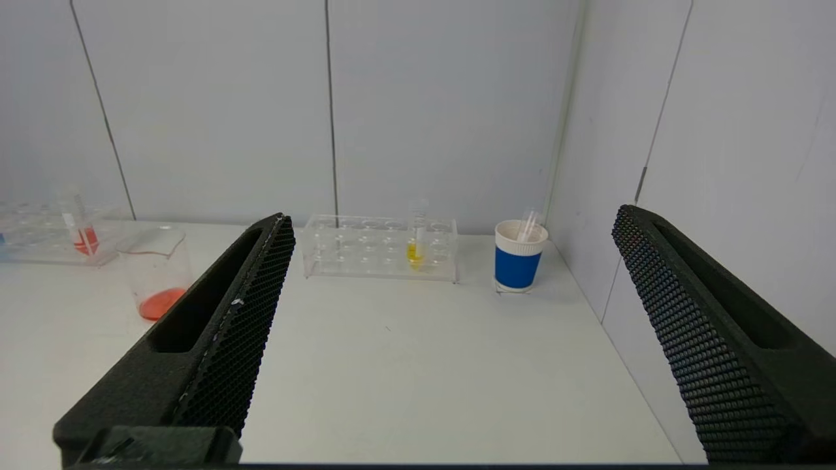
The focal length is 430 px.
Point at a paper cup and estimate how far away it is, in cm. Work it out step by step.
Position in the image: (518, 253)
Opposite edges: (495, 256), (540, 256)
Size in pixels = 540 - 495 = 45 px
Real size ≈ 6.4 cm
Depth = focal length · real size / size in pixels = 430 · 6.4 / 45 = 61.2 cm
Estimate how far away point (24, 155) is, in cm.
76.2
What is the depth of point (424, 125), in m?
0.744
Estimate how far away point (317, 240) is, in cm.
72.5
